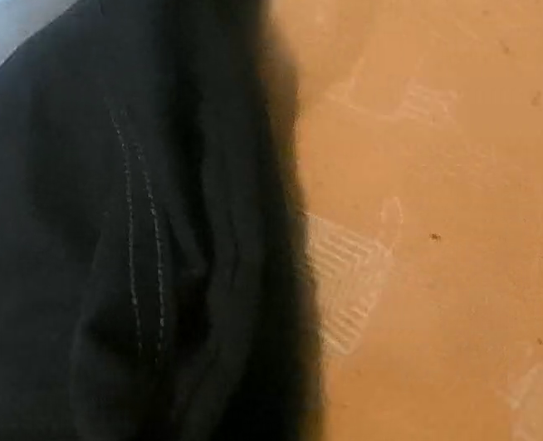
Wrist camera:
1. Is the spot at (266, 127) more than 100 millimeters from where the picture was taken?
yes
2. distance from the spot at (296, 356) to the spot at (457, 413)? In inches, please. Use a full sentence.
The spot at (296, 356) and the spot at (457, 413) are 1.6 inches apart.
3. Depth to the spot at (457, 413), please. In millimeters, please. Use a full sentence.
In this image, the depth of the spot at (457, 413) is roughly 82 millimeters.
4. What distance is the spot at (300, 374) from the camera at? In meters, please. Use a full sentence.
The estimated depth of the spot at (300, 374) from the camera is 0.109 meters.
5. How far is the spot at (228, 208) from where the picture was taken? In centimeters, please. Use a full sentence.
The spot at (228, 208) is at a depth of 12.2 centimeters.
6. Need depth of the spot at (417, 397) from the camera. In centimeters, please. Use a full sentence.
The spot at (417, 397) sits 8.9 centimeters from the camera.
